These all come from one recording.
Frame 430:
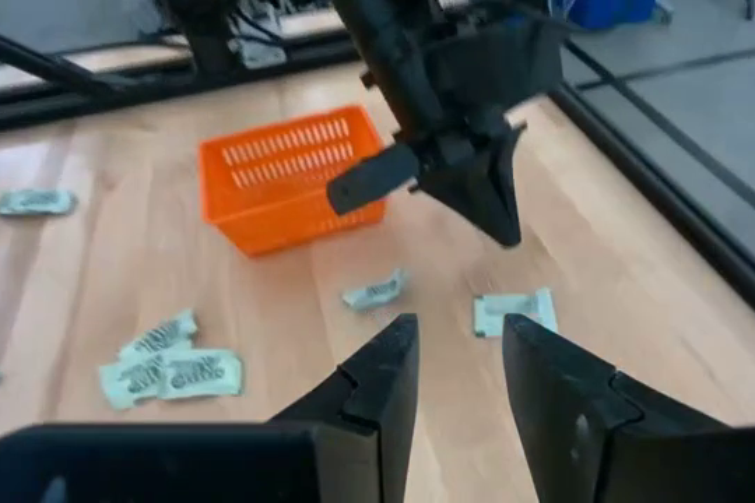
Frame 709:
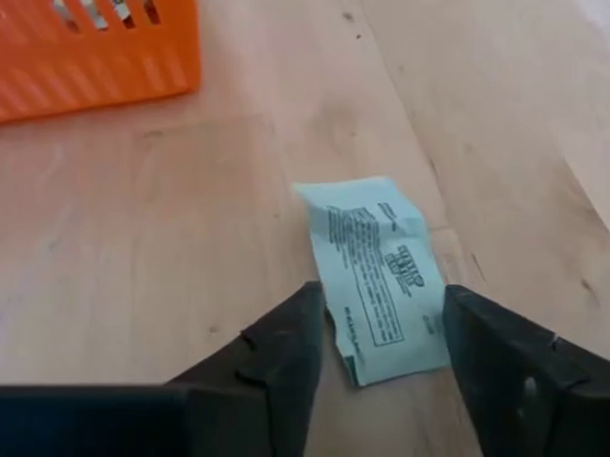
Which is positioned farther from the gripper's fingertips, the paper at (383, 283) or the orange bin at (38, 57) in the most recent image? the orange bin
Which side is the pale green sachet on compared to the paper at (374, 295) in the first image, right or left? left
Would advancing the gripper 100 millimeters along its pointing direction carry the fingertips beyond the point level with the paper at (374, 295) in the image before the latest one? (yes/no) no
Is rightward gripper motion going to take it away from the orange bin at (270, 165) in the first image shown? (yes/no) yes
